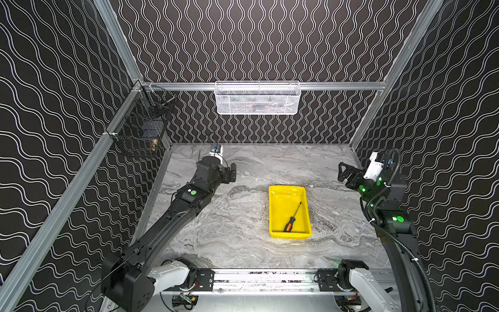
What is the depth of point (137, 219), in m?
0.945
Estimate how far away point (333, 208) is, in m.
0.959
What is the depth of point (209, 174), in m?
0.570
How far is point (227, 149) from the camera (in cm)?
120.9
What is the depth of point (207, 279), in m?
0.755
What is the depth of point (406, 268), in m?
0.431
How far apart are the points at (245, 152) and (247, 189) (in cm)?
27.9
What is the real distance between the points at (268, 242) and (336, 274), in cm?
29.2
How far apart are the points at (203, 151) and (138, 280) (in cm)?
86.5
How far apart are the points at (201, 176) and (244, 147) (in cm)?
67.4
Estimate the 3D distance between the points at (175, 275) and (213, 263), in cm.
24.2
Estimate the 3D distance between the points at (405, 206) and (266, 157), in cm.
69.5
